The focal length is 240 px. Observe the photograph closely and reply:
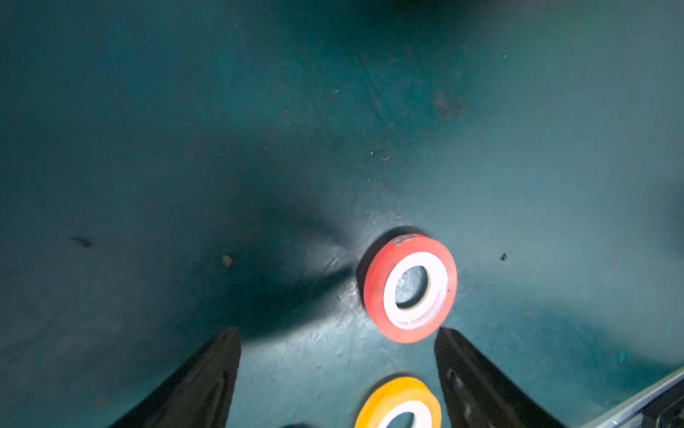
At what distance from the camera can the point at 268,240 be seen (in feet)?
0.332

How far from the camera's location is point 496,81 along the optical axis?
131 millimetres

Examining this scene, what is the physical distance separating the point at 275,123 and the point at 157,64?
4.2cm

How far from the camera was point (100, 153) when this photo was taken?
80mm

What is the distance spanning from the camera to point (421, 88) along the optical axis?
0.116 meters

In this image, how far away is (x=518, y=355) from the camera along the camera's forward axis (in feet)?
0.554

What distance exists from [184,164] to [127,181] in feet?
0.061

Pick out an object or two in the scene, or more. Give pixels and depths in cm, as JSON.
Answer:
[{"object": "red tape roll", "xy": [376, 281], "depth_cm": 11.6}]

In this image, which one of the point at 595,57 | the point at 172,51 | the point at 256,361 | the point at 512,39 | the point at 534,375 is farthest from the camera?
the point at 534,375

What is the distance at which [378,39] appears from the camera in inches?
4.19

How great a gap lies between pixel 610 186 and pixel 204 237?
0.273 metres

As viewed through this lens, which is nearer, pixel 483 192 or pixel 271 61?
pixel 271 61

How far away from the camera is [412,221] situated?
125mm

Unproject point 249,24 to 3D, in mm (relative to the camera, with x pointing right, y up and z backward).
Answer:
(-33, 64, -89)

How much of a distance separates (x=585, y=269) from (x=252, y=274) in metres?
0.241

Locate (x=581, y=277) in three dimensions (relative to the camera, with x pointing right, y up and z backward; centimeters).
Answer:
(18.6, -5.0, -18.2)

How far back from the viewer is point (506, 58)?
132 millimetres

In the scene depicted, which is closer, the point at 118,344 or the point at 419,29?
the point at 118,344
